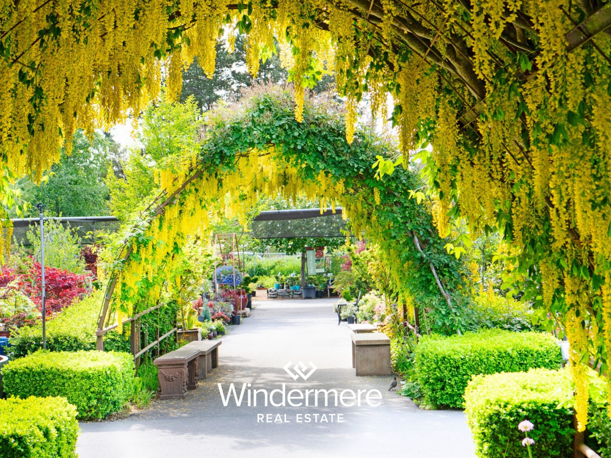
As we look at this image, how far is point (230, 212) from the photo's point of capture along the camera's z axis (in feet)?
27.3

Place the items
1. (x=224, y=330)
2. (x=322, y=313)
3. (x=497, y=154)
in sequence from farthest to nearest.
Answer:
1. (x=322, y=313)
2. (x=224, y=330)
3. (x=497, y=154)

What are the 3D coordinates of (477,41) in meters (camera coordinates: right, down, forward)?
(0.54, -0.59, 1.65)

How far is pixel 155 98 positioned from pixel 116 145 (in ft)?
89.5

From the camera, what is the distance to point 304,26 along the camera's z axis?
2.35 meters

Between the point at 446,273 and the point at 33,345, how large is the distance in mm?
4819

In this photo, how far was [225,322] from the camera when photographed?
13232 mm

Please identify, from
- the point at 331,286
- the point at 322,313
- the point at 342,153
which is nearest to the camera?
the point at 342,153

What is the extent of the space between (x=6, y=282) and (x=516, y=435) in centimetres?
879

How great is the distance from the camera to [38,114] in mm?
2384

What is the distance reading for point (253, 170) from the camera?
7.28m

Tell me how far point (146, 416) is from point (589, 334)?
14.8 feet

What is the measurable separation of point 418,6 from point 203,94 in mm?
19031

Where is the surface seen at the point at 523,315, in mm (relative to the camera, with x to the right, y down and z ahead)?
(2633, 1040, 6300)

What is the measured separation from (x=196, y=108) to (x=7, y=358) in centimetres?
1028

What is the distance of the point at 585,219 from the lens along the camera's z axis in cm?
150

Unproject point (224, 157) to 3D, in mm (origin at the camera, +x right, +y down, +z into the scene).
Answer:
(-907, -810, 5927)

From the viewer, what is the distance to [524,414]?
2.98m

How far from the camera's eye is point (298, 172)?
21.0ft

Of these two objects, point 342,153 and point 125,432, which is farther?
point 342,153

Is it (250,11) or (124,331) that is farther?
(124,331)

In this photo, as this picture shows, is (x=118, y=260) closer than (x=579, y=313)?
No

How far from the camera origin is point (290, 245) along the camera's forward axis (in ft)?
72.3
